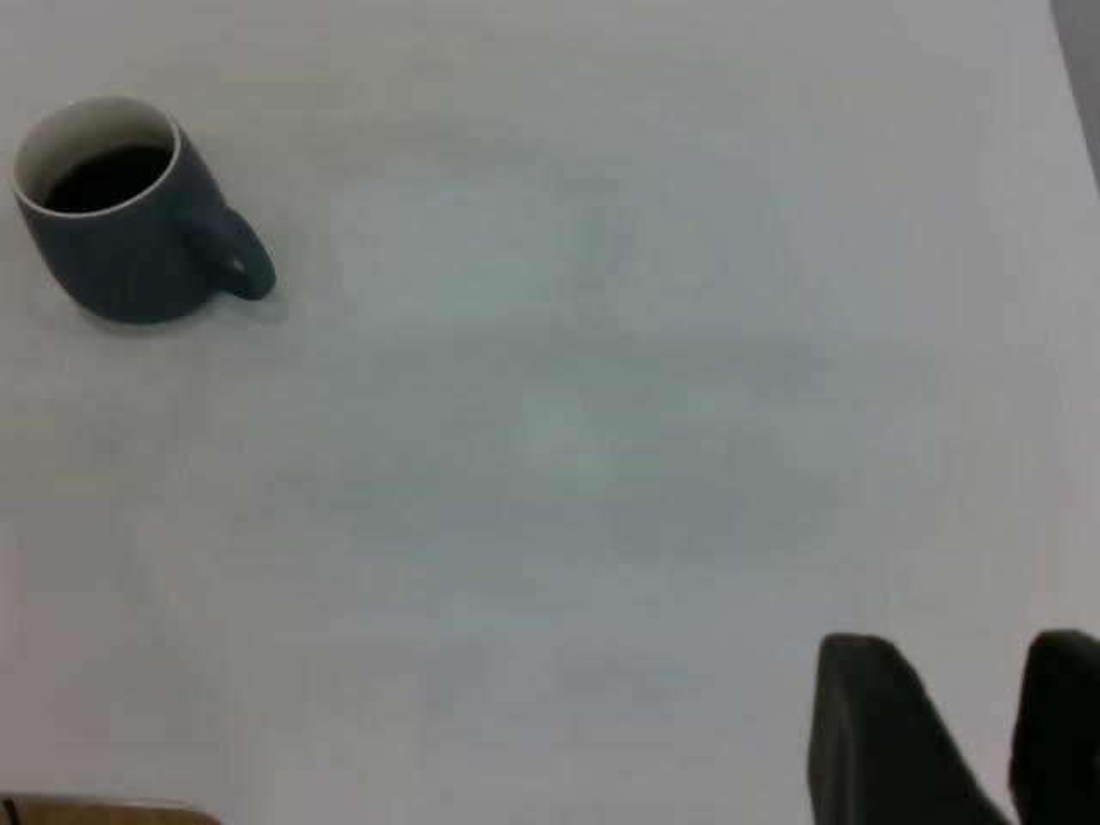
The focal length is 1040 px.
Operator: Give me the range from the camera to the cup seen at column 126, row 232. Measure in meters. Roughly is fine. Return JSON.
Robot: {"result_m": 0.50}
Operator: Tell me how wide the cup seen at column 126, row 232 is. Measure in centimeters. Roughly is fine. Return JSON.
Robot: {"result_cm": 10}
